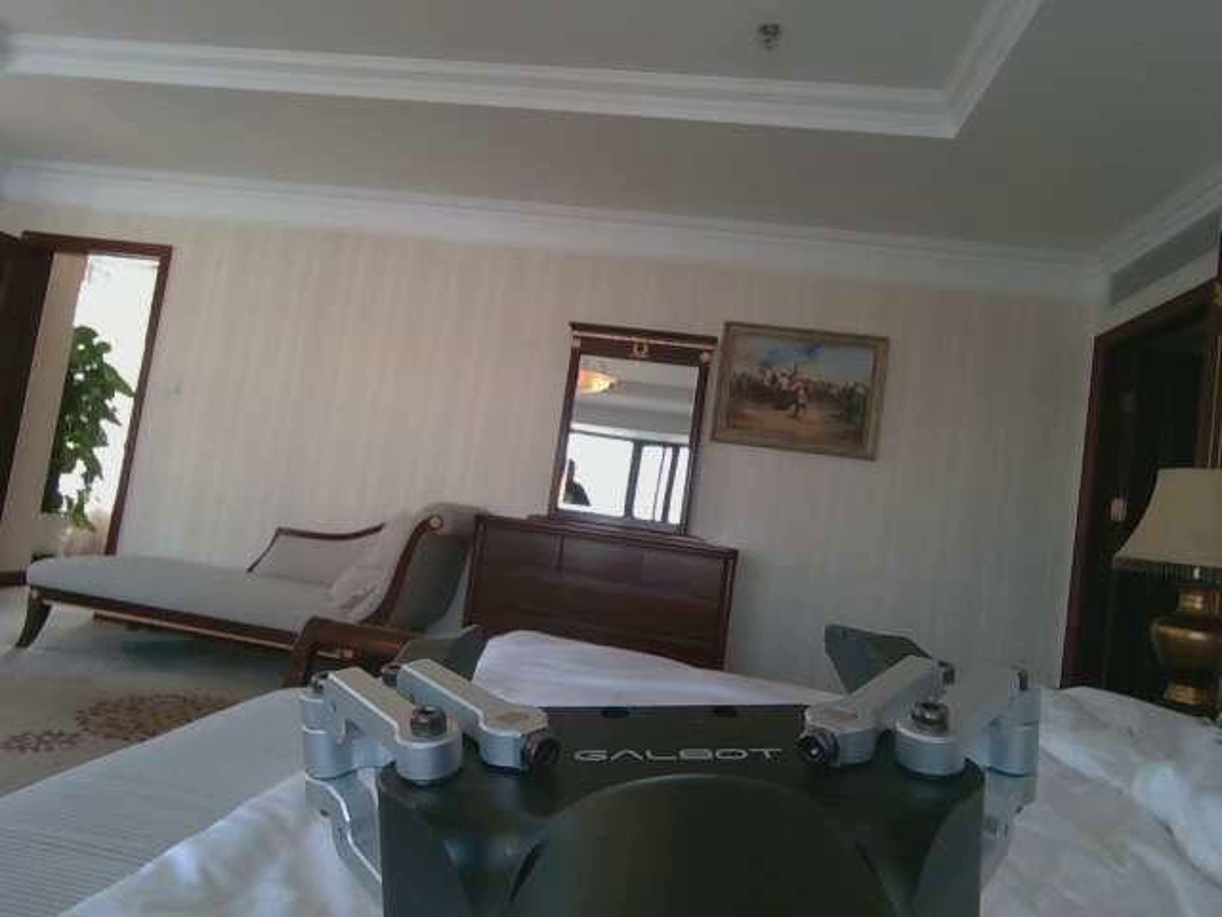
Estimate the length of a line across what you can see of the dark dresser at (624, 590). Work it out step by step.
Actual span ≈ 114.4 cm
Endpoints: (472, 567), (730, 607)
Span in pixels = √((730 - 472)² + (607 - 567)²) = 261 px
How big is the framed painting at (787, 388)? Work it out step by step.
Actual span ≈ 78.9 cm
Endpoints: (719, 380), (880, 399)
Span in pixels = √((880 - 719)² + (399 - 380)²) = 162 px
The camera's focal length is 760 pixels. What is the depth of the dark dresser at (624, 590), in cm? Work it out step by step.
Depth = focal length · actual span / span in pixels = 760 · 114.4 / 261 = 333.1 cm
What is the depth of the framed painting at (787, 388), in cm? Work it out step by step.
Depth = focal length · actual span / span in pixels = 760 · 78.9 / 162 = 370.1 cm
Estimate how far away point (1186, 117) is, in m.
2.49
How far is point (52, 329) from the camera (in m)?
4.42
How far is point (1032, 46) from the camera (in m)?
2.25
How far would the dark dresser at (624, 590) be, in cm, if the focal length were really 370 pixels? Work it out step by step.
Depth = focal length · actual span / span in pixels = 370 · 114.4 / 261 = 162.2 cm
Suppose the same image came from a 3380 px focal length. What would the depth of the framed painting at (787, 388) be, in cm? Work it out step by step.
Depth = focal length · actual span / span in pixels = 3380 · 78.9 / 162 = 1646.2 cm
